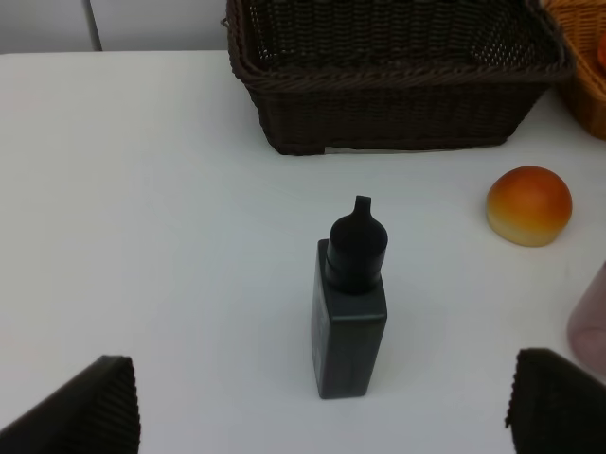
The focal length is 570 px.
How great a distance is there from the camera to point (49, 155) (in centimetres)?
51.8

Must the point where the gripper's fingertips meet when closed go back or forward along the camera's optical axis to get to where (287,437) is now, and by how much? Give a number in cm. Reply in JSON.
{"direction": "forward", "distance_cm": 24.4}

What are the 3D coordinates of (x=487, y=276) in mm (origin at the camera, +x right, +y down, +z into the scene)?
(142, 36, 457)

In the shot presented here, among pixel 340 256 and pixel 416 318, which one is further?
pixel 416 318

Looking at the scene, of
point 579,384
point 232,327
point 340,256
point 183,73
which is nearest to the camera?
point 579,384

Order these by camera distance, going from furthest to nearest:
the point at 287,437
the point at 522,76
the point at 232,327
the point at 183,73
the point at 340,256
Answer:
the point at 183,73, the point at 522,76, the point at 232,327, the point at 287,437, the point at 340,256

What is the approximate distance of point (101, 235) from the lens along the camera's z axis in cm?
46.4

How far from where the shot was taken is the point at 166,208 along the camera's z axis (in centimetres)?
48.6

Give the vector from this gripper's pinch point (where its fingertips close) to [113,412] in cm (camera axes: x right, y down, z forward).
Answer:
(-4.0, 0.4, -1.5)

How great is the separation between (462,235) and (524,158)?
123mm

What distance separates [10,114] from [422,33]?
0.422 meters

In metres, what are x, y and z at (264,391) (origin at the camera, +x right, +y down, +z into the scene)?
(-0.029, 0.108, 0.387)

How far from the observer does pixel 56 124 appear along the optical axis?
54.5cm

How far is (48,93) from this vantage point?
57.4 centimetres

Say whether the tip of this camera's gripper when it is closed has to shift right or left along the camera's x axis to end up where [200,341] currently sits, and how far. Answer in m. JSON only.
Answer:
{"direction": "left", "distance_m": 0.080}

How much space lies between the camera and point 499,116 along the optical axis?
0.511m

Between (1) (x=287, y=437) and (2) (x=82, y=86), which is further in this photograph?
(2) (x=82, y=86)

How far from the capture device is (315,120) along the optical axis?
1.608 ft

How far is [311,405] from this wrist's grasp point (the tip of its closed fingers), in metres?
0.273

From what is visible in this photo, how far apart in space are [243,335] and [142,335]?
7.1 cm

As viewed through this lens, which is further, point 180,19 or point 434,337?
point 180,19

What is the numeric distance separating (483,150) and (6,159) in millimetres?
437

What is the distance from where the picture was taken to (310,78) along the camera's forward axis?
445 mm

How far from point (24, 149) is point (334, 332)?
36.9 cm

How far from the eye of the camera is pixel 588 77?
529mm

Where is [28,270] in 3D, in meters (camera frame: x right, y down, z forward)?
(-0.211, 0.030, 0.438)

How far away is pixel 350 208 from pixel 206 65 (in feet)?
0.805
